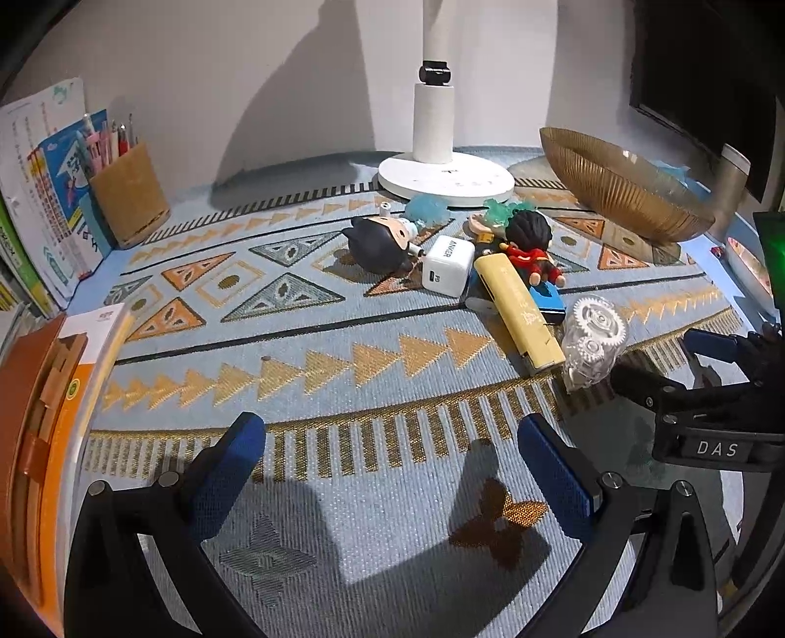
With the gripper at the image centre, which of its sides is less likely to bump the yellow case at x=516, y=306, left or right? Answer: Left
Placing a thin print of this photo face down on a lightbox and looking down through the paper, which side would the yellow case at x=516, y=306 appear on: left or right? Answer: Left
